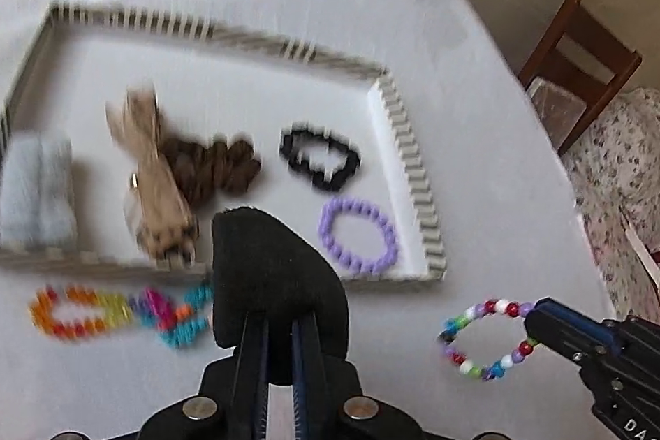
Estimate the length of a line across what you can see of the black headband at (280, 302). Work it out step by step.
Real span ≈ 5.1 cm
Endpoints: (279, 220), (281, 385)
Apparent span = √((281 - 279)² + (385 - 220)²) = 165 px
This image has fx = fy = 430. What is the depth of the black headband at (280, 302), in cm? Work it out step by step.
Depth = focal length · real span / apparent span = 430 · 5.1 / 165 = 13.3 cm
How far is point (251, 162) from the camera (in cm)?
31.2
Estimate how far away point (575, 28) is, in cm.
81.4
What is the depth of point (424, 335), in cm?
32.1
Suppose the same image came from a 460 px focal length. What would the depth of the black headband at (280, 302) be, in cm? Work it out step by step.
Depth = focal length · real span / apparent span = 460 · 5.1 / 165 = 14.2 cm
